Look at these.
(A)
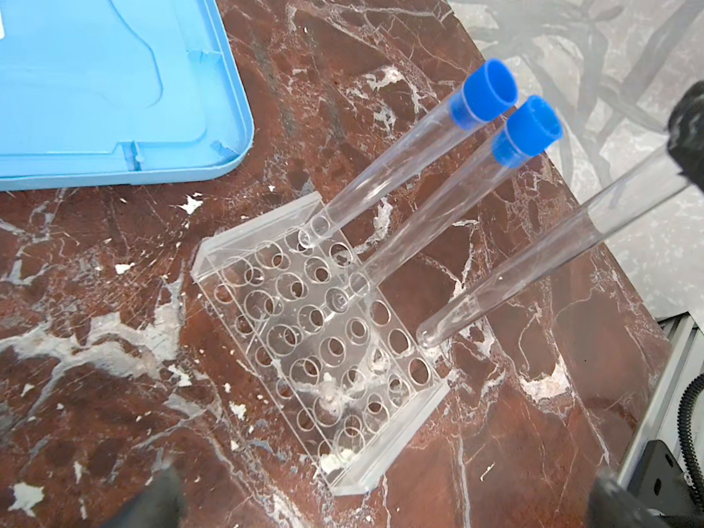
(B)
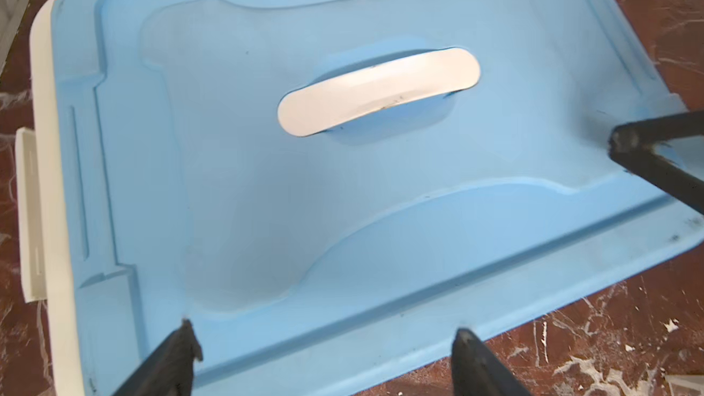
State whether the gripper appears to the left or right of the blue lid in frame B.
left
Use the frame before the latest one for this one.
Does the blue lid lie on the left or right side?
left
